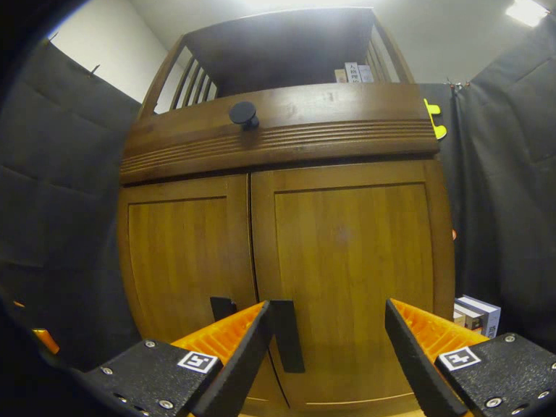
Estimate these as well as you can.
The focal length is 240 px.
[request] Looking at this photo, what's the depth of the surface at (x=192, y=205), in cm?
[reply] 32.0
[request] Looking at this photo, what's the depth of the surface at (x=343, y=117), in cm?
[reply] 31.0
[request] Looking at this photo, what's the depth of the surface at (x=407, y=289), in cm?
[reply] 25.5
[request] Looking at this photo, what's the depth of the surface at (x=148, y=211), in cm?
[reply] 33.0
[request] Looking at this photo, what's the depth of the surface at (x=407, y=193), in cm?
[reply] 27.2
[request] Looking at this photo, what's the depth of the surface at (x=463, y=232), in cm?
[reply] 70.6
